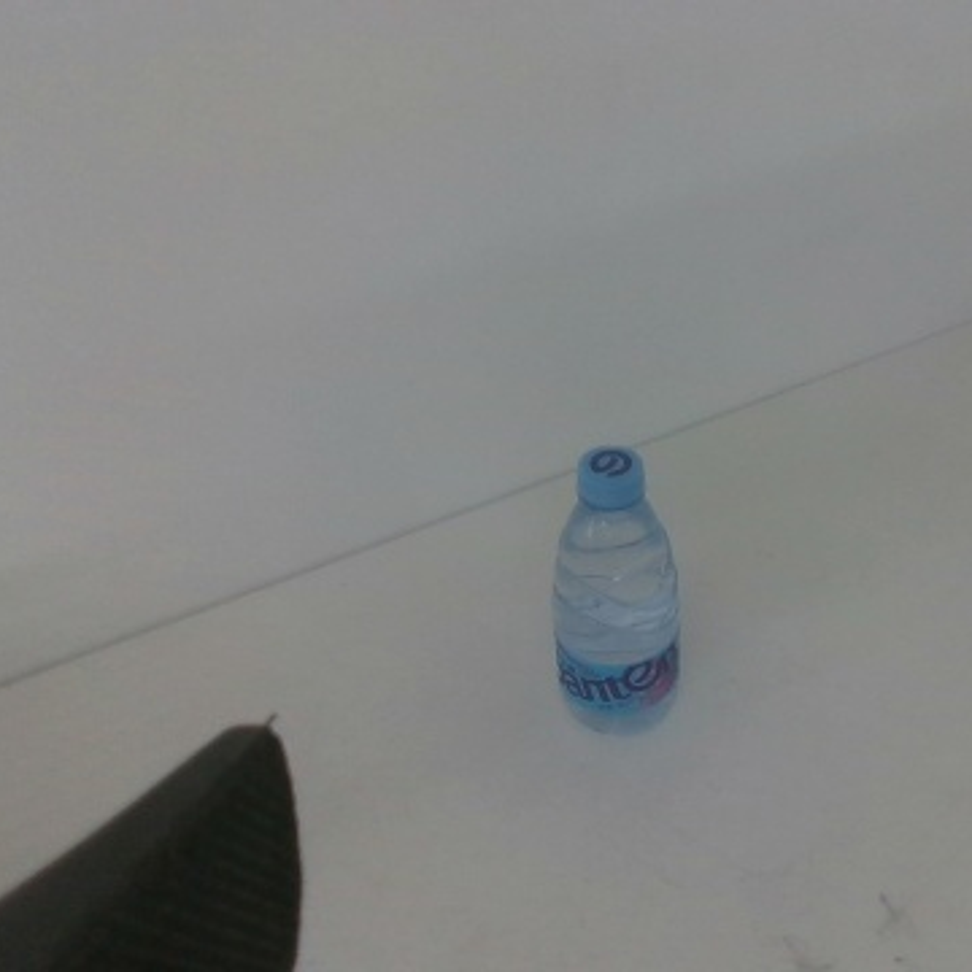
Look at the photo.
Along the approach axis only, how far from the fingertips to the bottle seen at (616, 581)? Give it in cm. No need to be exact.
About 41 cm, forward only.
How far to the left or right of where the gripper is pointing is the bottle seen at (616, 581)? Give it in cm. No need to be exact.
My estimate is 1 cm left.
